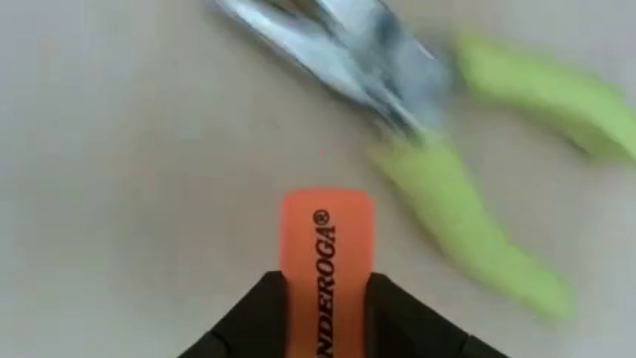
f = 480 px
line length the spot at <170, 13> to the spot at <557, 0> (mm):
112
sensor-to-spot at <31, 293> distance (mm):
114
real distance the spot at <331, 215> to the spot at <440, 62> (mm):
54
